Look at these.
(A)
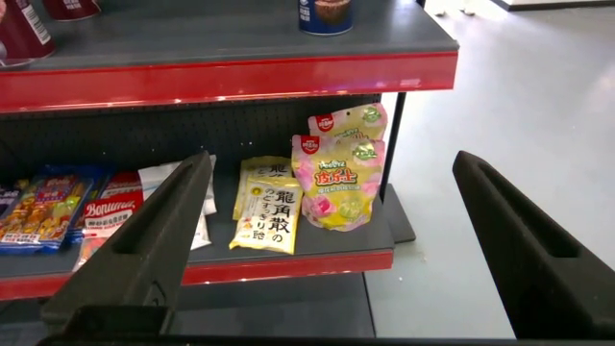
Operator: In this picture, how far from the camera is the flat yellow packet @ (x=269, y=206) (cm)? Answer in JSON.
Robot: {"result_cm": 68.3}
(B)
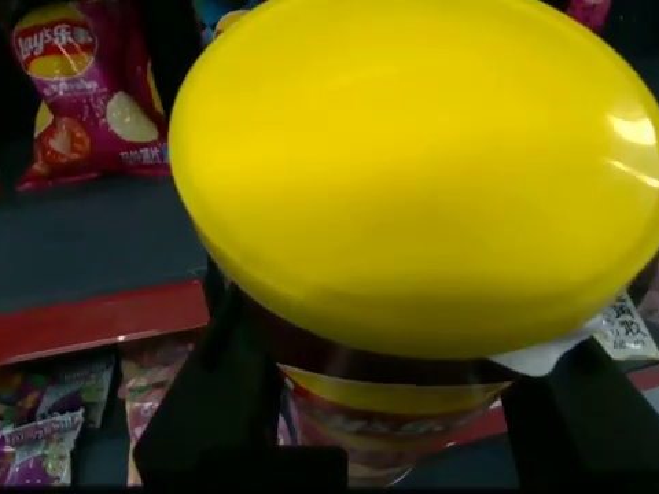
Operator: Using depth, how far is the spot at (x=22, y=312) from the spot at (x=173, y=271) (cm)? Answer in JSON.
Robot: {"result_cm": 11.5}
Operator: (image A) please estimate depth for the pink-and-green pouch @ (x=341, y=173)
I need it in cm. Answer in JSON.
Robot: {"result_cm": 59.2}
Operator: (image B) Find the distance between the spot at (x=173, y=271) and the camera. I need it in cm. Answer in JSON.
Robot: {"result_cm": 37.0}
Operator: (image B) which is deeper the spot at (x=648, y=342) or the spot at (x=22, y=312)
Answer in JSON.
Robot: {"result": "spot at (x=648, y=342)"}
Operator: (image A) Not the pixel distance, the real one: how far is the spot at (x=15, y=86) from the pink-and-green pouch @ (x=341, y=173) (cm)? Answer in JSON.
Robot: {"result_cm": 46.3}
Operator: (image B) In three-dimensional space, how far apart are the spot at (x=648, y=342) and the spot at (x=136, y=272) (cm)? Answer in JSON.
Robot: {"result_cm": 82.1}
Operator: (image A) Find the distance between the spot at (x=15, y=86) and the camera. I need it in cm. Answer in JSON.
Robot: {"result_cm": 32.0}
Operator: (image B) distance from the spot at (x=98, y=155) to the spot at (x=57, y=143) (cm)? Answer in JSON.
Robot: {"result_cm": 3.7}
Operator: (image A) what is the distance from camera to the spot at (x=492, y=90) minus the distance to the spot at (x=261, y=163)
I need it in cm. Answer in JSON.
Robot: {"result_cm": 108.9}
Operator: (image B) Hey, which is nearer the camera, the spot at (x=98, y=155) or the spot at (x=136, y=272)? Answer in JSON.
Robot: {"result": "spot at (x=136, y=272)"}
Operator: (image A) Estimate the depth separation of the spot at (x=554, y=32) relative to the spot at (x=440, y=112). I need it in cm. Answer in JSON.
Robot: {"result_cm": 62.0}
